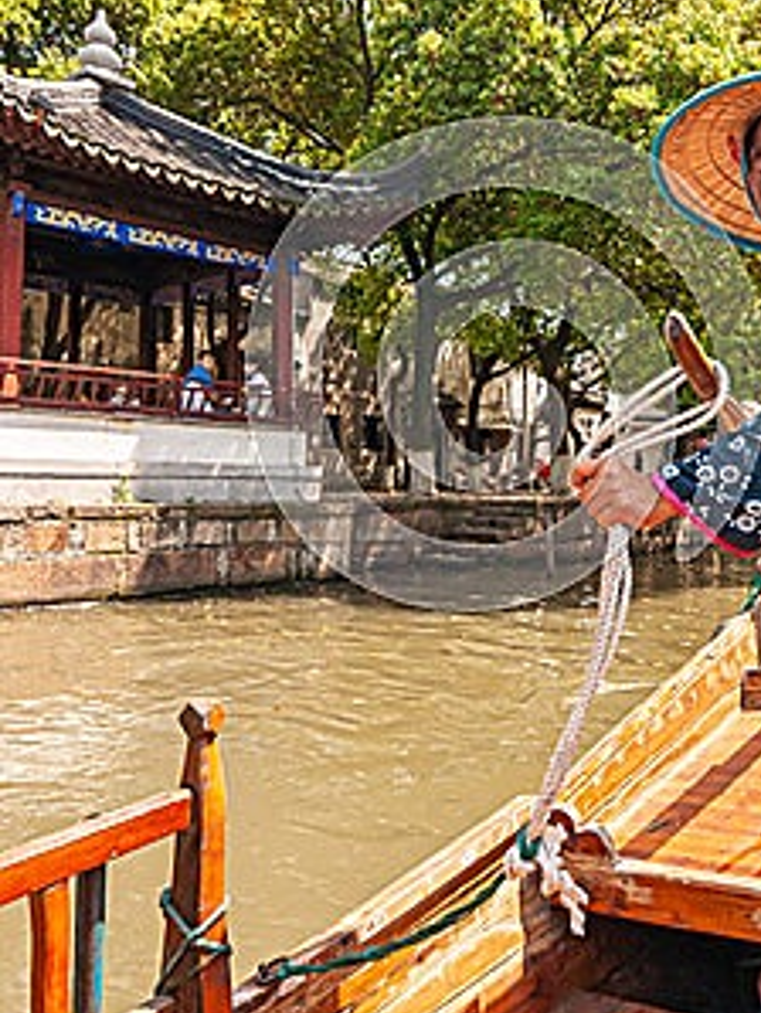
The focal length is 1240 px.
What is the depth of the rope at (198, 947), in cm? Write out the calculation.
Opposite edges: (166, 886), (166, 994)
Actual size ≈ 13.5 cm
Size in the image = 994 - 886 = 108 px
Distance from the camera = focal length * actual size / size in the image = 1240 * 13.5 / 108 = 155.0 cm
